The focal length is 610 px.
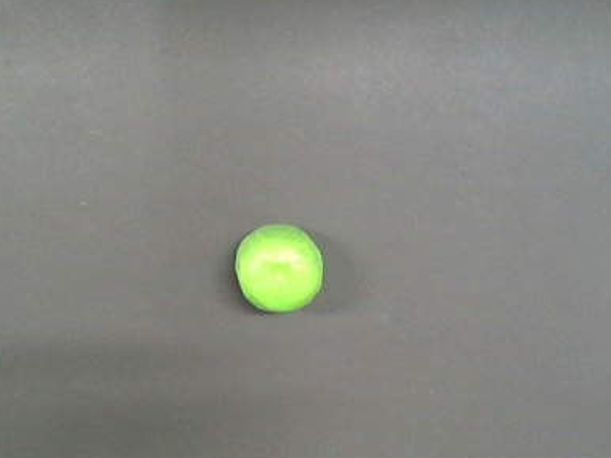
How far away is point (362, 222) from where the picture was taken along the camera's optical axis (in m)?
0.56

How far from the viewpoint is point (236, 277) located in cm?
51.1

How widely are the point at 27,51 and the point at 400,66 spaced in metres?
0.33

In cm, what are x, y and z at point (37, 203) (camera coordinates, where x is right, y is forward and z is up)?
(-24.3, 54.5, 2.3)

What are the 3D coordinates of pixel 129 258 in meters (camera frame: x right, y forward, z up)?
(-0.161, 0.553, -0.028)

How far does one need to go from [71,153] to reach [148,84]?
0.09 meters

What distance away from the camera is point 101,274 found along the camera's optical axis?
55.3cm

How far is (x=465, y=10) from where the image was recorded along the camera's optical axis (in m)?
0.55

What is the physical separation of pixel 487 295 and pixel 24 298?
0.43 m

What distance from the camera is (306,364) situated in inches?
22.33

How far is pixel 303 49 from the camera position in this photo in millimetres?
543

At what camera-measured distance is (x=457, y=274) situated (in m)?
0.56

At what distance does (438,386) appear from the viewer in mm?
574

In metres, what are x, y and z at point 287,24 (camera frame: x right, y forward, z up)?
(-0.016, 0.541, 0.175)

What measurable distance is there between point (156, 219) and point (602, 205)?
0.41m

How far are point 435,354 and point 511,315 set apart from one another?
0.259 feet

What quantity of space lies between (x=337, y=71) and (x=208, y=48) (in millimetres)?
114

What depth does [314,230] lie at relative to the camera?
0.56 metres

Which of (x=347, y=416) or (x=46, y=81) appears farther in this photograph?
(x=347, y=416)
